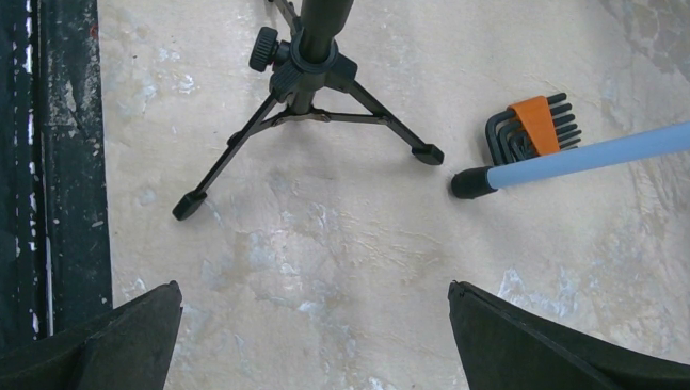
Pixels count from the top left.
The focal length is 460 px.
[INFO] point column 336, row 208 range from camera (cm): 29.7
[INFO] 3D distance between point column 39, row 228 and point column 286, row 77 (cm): 17.5
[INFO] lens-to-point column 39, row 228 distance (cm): 26.1
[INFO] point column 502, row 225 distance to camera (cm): 31.6
